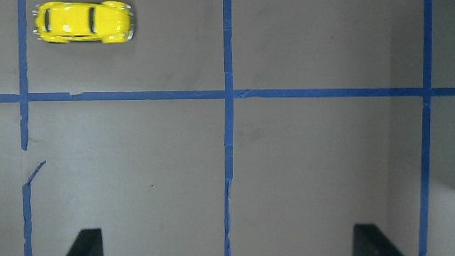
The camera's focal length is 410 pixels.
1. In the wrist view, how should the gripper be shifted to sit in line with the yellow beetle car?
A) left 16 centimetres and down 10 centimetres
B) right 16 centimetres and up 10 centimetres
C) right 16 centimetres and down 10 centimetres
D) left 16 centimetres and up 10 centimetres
D) left 16 centimetres and up 10 centimetres
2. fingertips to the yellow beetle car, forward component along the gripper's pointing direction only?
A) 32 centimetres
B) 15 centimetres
A) 32 centimetres
